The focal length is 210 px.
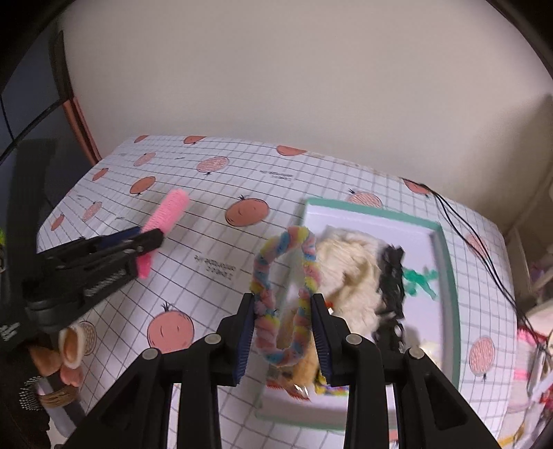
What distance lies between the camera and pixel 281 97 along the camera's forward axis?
1.281ft

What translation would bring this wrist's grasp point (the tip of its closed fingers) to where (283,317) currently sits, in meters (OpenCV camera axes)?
(0.002, 0.050, 0.094)

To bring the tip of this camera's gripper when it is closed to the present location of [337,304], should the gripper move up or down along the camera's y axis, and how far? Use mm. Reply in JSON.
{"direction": "down", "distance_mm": 30}

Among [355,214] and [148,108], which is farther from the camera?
[148,108]

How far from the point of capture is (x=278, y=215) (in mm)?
334

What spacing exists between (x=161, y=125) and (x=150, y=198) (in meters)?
0.36

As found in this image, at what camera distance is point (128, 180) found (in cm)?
42.6

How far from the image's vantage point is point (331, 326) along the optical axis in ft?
0.29

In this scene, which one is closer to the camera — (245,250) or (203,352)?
(203,352)

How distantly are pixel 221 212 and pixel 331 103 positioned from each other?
30.8 centimetres

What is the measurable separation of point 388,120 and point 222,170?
0.36m

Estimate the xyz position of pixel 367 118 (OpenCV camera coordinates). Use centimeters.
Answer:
(18.0, -24.8, 37.1)

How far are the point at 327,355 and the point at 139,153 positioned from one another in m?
0.70

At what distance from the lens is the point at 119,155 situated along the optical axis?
530 millimetres

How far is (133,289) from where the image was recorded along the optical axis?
259mm

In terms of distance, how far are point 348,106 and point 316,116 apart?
73 millimetres

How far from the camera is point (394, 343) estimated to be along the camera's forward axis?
0.599 feet

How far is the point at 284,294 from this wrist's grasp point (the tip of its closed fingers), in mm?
125

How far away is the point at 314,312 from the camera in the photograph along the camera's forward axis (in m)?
0.10

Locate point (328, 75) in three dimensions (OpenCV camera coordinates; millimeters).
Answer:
(92, -318, 322)

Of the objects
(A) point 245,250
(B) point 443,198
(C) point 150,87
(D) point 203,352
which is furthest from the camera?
(C) point 150,87

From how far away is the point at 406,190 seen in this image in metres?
0.37

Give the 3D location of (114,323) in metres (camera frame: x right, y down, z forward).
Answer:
(-0.246, 0.126, 0.226)

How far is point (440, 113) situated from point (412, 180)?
0.581ft

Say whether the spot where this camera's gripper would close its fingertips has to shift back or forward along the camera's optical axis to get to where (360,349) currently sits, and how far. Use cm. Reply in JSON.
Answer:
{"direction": "back", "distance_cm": 6.0}

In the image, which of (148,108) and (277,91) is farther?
(148,108)

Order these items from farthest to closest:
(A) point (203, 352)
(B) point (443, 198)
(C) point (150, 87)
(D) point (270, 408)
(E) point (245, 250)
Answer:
(C) point (150, 87) > (B) point (443, 198) > (E) point (245, 250) > (D) point (270, 408) > (A) point (203, 352)
